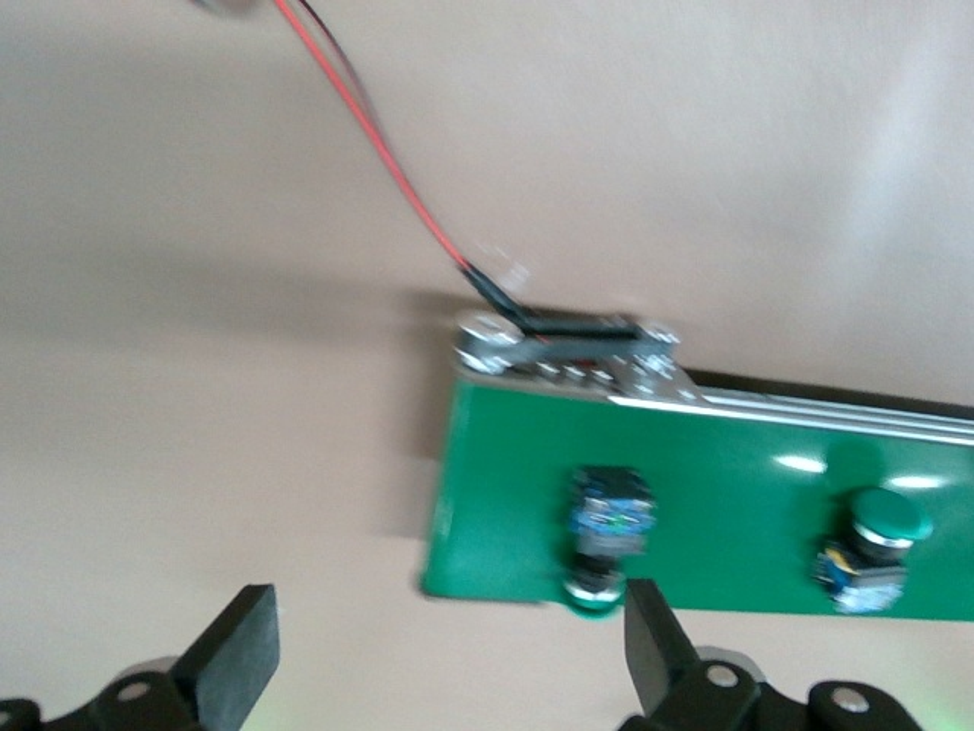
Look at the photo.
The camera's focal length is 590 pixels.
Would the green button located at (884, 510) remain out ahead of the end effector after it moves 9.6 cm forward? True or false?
true
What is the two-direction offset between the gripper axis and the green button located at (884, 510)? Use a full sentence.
In the gripper's own frame, pointing the fingers straight at the green button located at (884, 510) calls for a shift of 0.245 m to the right and 0.037 m down.
